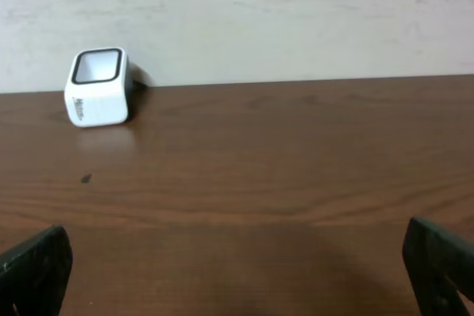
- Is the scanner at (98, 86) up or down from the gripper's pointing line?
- Move the gripper down.
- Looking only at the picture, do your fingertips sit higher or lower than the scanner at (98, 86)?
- The fingertips are lower in the picture.
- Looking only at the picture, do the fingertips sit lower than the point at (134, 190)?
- Yes.
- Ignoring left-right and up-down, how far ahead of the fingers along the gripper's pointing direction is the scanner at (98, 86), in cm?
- Roughly 39.0 centimetres ahead of the tips.
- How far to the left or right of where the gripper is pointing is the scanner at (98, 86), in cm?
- About 19.3 centimetres to the left.
